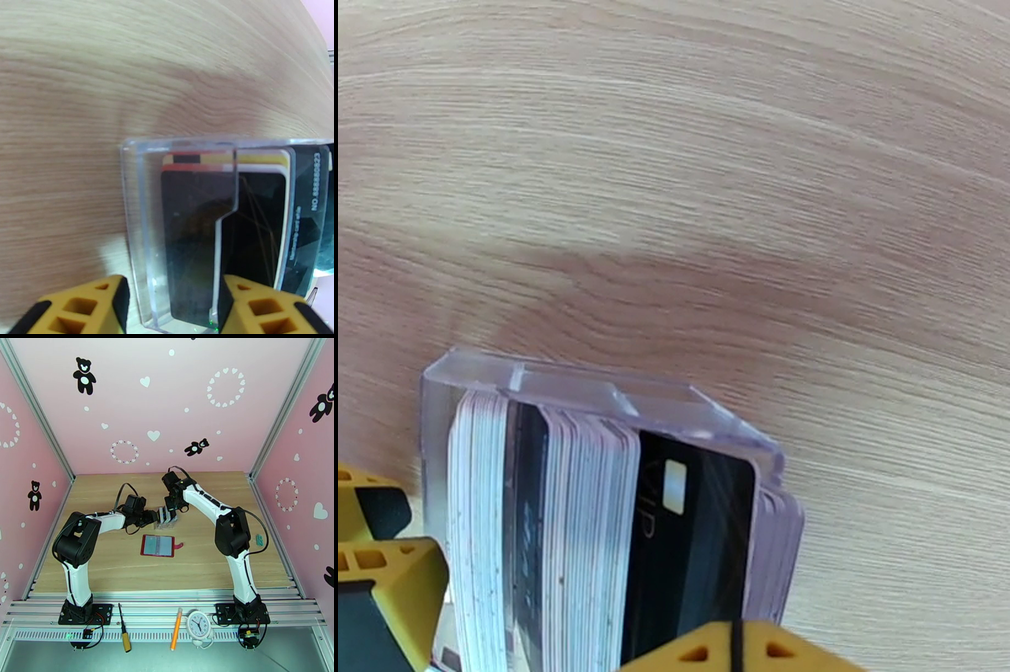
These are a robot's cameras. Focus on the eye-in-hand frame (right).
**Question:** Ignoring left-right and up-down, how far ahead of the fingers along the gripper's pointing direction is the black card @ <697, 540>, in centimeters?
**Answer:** 1.9 centimeters

